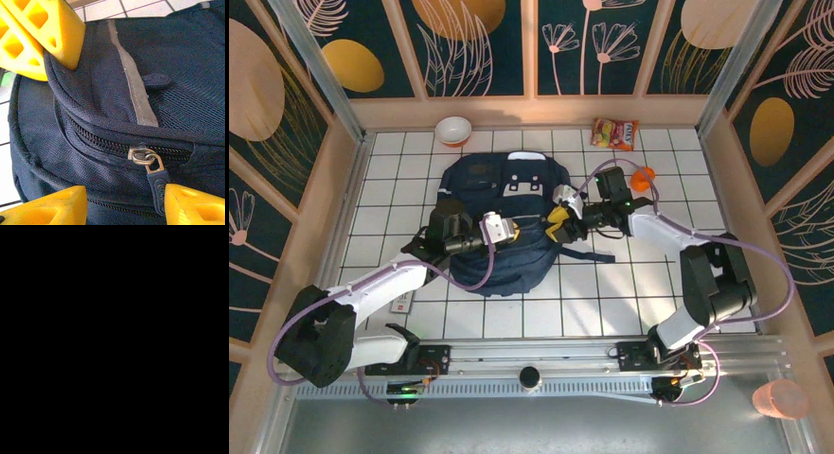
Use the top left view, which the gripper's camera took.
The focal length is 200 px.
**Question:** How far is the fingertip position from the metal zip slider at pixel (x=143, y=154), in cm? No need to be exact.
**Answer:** 2cm.

